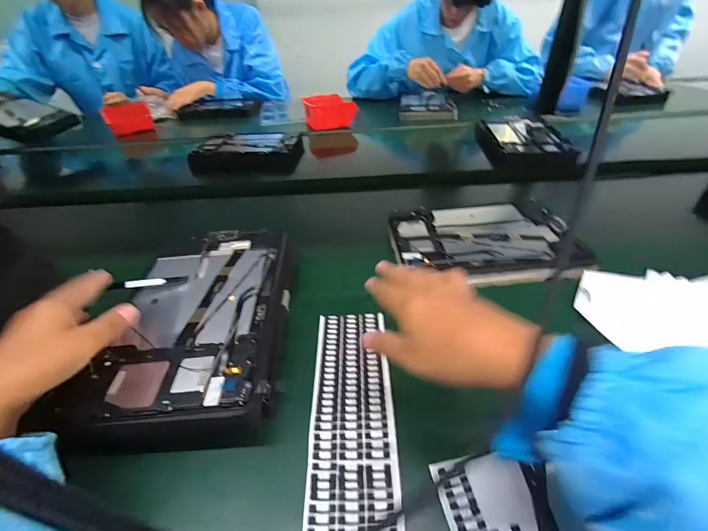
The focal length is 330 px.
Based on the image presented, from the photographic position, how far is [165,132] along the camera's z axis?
1066 mm

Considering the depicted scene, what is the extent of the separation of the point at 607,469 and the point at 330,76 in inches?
83.25

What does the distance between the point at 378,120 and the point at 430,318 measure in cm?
109.7

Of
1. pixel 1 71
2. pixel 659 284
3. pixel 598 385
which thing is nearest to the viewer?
pixel 598 385

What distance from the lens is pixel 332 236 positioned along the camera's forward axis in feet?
3.112

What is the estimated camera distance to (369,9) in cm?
169.2

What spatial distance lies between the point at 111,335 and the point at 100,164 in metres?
1.316

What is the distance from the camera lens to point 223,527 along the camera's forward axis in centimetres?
26.1

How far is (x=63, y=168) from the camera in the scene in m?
1.153

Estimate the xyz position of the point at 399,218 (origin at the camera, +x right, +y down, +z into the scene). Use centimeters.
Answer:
(7.0, -7.3, 51.1)

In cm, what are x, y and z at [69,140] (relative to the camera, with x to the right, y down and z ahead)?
(-101.5, -44.7, 118.4)

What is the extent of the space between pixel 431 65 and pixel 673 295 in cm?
83.4

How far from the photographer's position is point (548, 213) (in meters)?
0.489

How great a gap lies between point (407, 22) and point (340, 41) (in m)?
0.916

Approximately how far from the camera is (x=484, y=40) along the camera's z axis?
1021mm

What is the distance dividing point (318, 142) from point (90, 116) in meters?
0.924

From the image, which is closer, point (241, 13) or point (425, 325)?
point (425, 325)

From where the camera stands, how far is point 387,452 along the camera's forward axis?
10.36 inches

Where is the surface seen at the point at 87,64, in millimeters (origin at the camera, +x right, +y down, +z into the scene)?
(-914, -690, 1137)

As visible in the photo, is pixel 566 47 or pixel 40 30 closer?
pixel 566 47

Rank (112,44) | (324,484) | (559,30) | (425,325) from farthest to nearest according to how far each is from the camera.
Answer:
(112,44) > (559,30) > (324,484) > (425,325)

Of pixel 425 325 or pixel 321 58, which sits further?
pixel 321 58

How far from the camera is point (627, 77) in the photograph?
100.4cm
